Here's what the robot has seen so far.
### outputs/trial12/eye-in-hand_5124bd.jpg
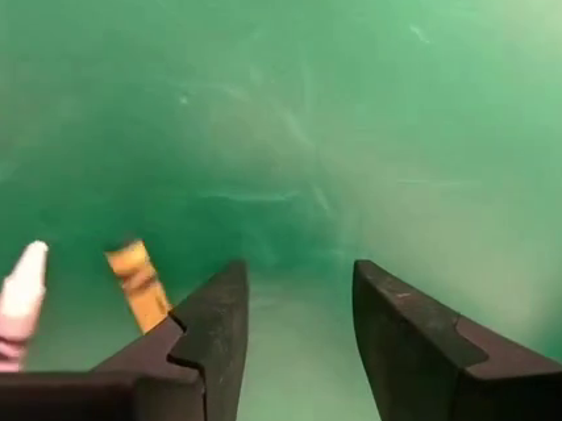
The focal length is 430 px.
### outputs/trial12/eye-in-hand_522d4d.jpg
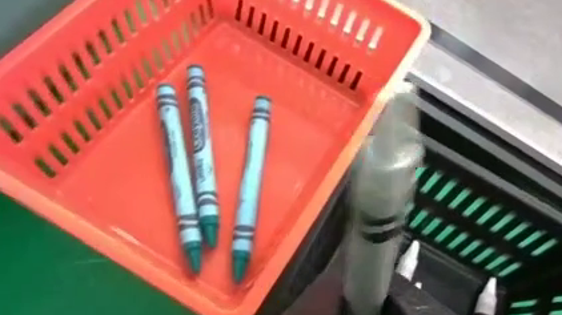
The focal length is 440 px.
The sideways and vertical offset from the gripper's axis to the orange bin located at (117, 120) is 106 mm to the left and 31 mm up.
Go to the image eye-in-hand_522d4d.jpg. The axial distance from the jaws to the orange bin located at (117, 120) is 102 mm.
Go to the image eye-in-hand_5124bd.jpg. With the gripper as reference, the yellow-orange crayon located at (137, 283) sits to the left.
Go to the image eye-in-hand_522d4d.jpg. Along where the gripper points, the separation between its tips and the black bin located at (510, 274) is 83 mm.
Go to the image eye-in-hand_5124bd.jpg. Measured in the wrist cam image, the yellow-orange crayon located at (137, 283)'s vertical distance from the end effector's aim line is 3 mm up.
